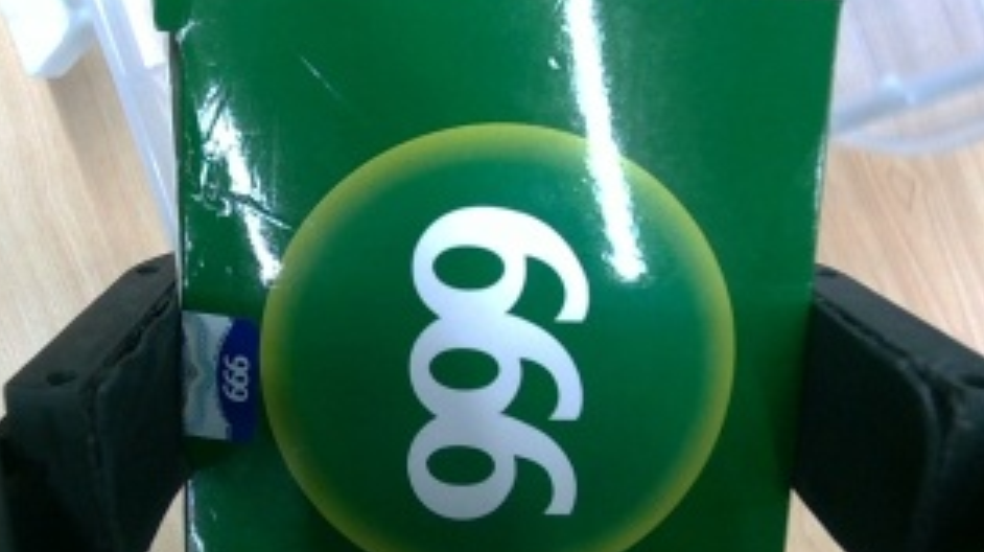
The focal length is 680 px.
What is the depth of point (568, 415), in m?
0.080
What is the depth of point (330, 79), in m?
0.076
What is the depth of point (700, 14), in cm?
7.4
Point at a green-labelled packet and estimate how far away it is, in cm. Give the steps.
Location: (502, 161)
Edges: (183, 297), (810, 297)
Apparent size = 810 - 183 = 627 px
True size ≈ 7.4 cm
Distance from the camera = focal length · true size / apparent size = 680 · 7.4 / 627 = 8.0 cm
